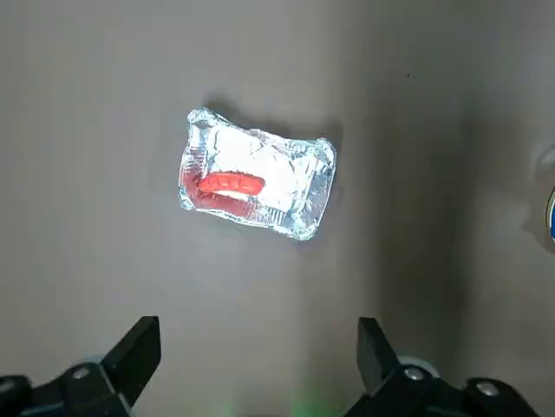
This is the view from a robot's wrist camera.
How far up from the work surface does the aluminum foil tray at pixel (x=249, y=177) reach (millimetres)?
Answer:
It's 55 millimetres tall.
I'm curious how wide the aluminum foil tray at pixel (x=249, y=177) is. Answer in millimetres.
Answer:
Roughly 141 millimetres.
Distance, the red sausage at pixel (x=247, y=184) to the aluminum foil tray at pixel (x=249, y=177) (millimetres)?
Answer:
~12 millimetres
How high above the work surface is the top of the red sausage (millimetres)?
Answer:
It reaches 19 millimetres.
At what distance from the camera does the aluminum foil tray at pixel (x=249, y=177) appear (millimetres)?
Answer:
Estimated at 534 millimetres.
